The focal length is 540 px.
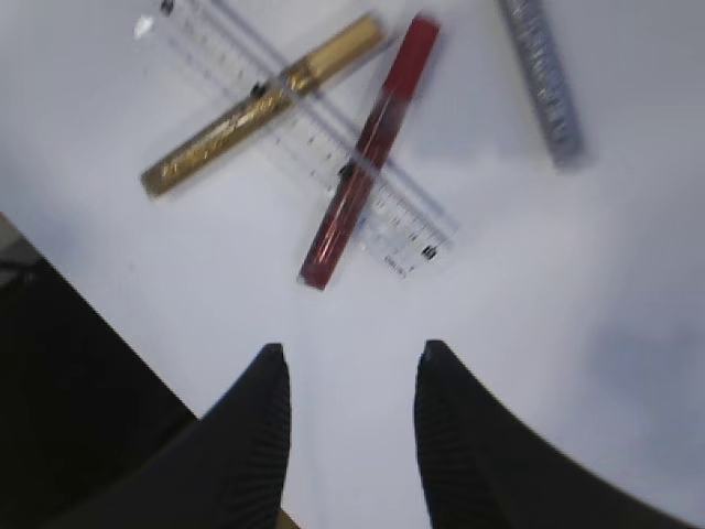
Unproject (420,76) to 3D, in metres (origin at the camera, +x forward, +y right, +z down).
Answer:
(0.218, 0.026, -0.067)

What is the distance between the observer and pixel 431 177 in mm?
238

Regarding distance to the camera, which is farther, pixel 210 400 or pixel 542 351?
pixel 210 400

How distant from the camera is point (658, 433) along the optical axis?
253 millimetres

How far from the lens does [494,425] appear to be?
83 mm

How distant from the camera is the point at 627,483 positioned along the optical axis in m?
0.26

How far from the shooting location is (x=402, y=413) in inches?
10.64

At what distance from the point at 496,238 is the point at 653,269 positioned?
6.7 centimetres

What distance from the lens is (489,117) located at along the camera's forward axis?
0.23 metres

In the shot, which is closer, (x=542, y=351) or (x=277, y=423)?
(x=277, y=423)

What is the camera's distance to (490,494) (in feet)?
0.22

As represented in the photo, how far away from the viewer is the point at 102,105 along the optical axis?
0.822ft

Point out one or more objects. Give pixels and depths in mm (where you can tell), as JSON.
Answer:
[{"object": "clear ruler", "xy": [332, 154]}, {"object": "silver glue pen", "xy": [542, 77], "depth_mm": 215}, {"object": "gold glue pen", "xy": [259, 105], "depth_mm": 228}]

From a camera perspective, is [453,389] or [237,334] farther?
[237,334]

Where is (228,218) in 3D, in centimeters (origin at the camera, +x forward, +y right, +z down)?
(25.6, -6.0, -1.2)

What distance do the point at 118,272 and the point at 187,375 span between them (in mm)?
63

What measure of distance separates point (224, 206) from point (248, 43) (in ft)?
0.24

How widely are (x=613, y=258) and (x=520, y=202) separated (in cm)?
4.7
